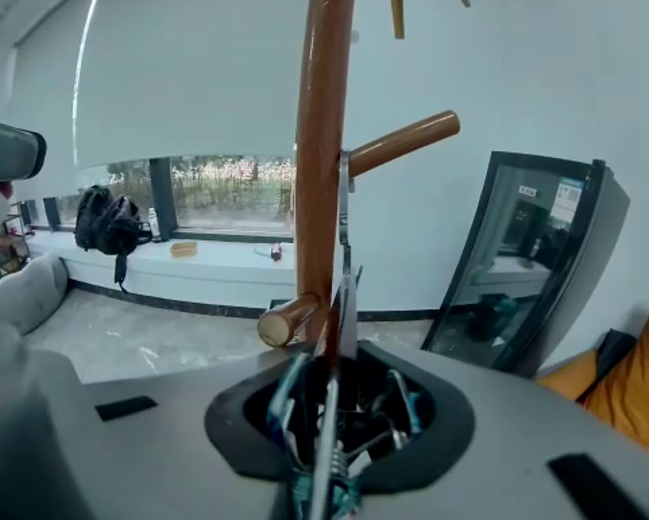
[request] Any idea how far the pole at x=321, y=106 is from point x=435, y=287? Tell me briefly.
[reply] Somewhere around 1.30 m.
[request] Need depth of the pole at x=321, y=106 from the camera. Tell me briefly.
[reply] I'd estimate 0.11 m.
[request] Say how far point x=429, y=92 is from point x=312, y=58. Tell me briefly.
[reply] Best guess: 0.97 m.
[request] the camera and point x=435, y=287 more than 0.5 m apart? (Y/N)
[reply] Y
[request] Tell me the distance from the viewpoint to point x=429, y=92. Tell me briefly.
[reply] The camera is 0.67 m from point x=429, y=92.
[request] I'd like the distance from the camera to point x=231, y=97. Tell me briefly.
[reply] The depth is 0.84 m.
